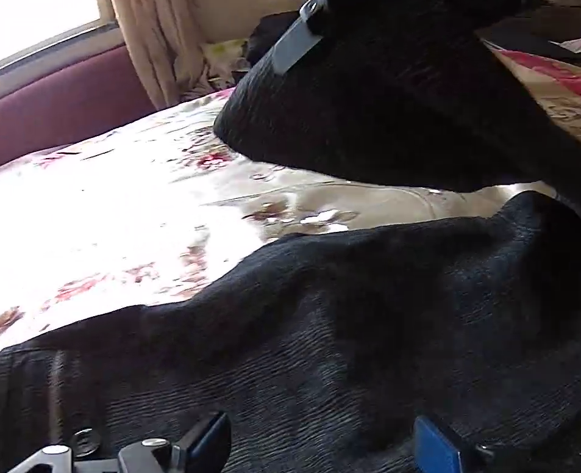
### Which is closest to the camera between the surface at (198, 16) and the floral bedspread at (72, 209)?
The floral bedspread at (72, 209) is closest.

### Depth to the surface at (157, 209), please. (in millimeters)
Roughly 512 millimeters from the viewpoint.

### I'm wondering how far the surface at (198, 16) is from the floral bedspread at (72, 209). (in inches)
Around 74.4 inches.

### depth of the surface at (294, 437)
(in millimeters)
167 millimeters.

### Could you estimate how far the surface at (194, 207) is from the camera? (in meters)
Around 0.492 meters.

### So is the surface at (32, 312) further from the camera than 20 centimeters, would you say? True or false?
True

